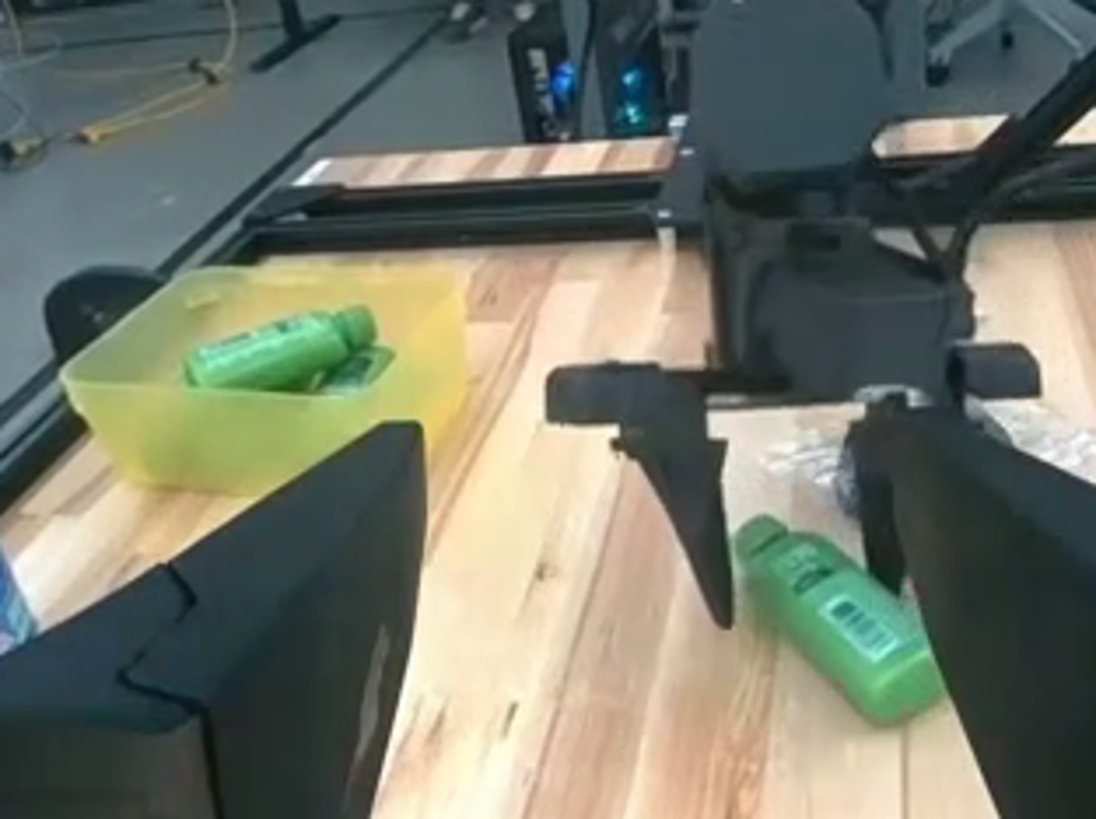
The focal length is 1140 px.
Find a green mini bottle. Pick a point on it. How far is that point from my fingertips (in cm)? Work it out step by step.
Where the fingertips would meet: at (675, 455), depth: about 11.0 cm
Green mini bottle: at (831, 610), depth: about 40.9 cm
Ahead = object depth - fingertip depth = 40.9 - 11.0 = 29.9 cm
Right of the fingertips: about 8.4 cm
Down from the fingertips: about 10.9 cm
Distance = sqrt(ahead^2 + right^2 + down^2) = sqrt(29.9^2 + 8.4^2 + 10.9^2) = 32.9 cm
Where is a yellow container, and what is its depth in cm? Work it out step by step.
Position in the image: (194, 439)
Edge pixels: (68, 390), (467, 371)
Apparent size = sqrt((467 - 68)^2 + (390 - 371)^2) = 399 px
Physical size: about 20.0 cm
Depth = focal length * physical size / apparent size = 1140 * 20.0 / 399 = 57.1 cm
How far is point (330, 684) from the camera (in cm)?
7.5
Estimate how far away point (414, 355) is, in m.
0.55
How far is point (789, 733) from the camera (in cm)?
39.2
